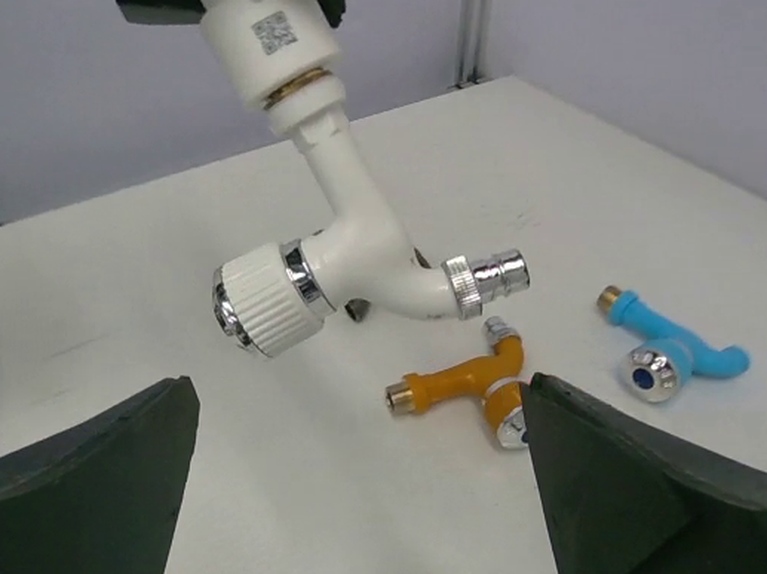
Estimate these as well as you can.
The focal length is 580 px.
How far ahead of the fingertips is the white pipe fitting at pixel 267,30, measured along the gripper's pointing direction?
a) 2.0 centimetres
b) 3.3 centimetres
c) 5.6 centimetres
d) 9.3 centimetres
d)
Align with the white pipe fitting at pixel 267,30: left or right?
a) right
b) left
b)
